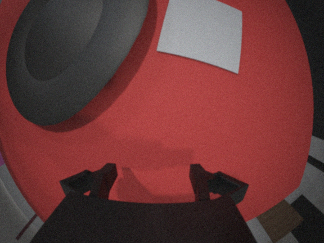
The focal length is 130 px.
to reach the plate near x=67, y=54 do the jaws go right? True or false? False.
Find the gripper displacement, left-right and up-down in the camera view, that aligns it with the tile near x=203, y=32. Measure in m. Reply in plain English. 0.050m right and 0.136m up to line up with the tile near x=203, y=32.
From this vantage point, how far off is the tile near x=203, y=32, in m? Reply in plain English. I'd estimate 0.107m.
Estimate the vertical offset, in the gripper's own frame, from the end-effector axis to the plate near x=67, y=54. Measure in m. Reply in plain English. Should be 0.122m up.
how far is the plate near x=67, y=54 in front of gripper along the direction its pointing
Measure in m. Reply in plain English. Around 0.015m to go.
